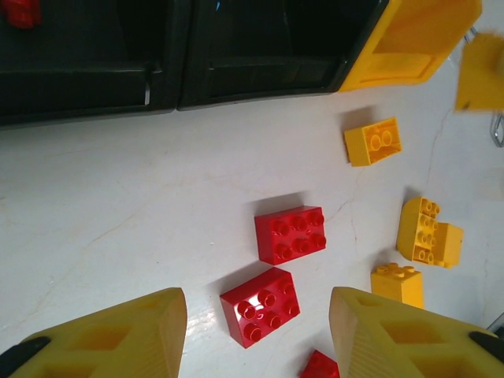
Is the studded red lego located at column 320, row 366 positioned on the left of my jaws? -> No.
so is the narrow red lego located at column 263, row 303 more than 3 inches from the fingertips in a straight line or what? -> Yes.
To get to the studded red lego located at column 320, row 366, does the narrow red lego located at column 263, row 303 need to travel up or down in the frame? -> Down.
